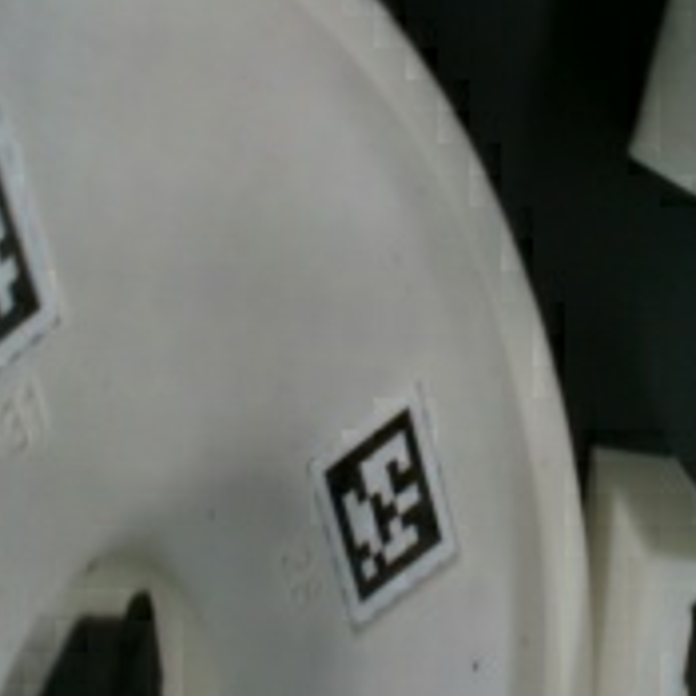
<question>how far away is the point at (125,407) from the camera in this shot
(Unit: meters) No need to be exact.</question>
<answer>About 0.13 m.</answer>
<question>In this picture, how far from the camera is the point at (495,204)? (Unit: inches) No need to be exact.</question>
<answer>About 5 in.</answer>
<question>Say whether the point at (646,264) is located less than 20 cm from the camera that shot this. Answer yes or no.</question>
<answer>Yes.</answer>
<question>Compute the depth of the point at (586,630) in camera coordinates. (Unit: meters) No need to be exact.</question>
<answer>About 0.13 m.</answer>
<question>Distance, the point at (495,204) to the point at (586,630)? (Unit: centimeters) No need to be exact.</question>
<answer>About 5 cm.</answer>
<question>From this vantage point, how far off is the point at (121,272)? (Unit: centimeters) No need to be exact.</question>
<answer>About 13 cm.</answer>
